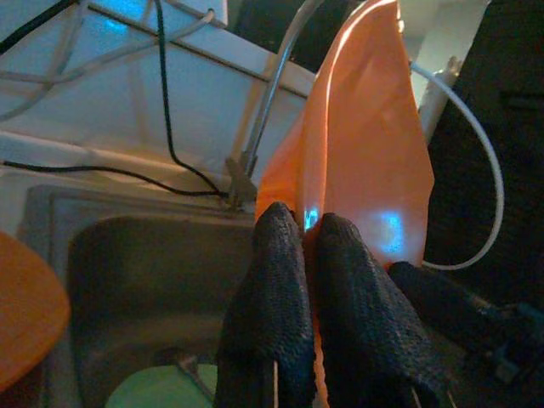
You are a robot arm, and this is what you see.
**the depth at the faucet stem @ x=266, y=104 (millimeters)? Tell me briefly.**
The faucet stem @ x=266, y=104 has a depth from the camera of 488 mm.

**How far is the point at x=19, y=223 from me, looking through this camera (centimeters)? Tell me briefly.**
The depth of the point at x=19, y=223 is 30.0 cm.

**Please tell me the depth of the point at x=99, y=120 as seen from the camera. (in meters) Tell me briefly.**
Measured from the camera, the point at x=99, y=120 is 0.432 m away.

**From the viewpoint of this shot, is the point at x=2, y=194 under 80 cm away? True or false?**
true

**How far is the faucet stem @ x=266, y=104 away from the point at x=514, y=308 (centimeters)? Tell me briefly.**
The straight-line distance between the faucet stem @ x=266, y=104 and the point at x=514, y=308 is 38.7 cm.

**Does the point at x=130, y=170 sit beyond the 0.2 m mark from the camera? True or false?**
true

